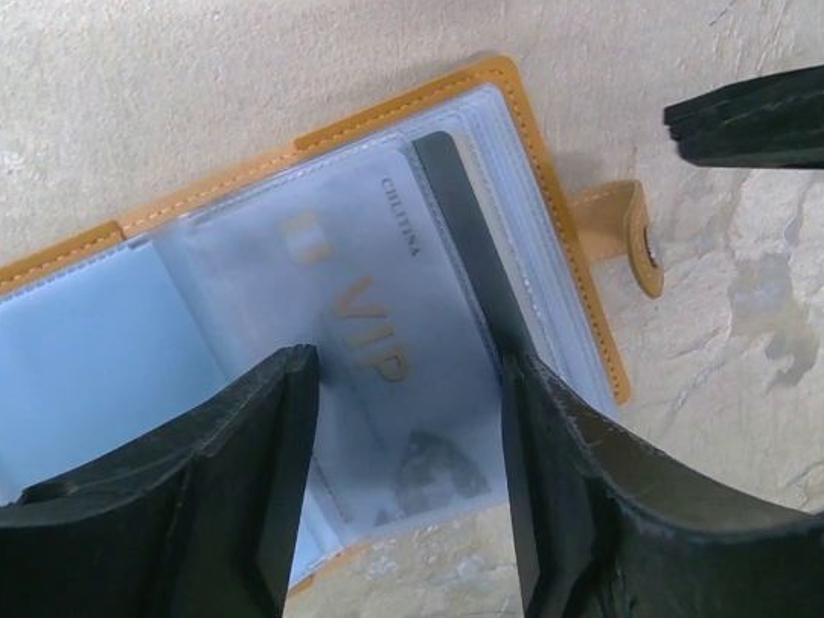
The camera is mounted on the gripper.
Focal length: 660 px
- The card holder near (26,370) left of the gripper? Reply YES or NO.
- YES
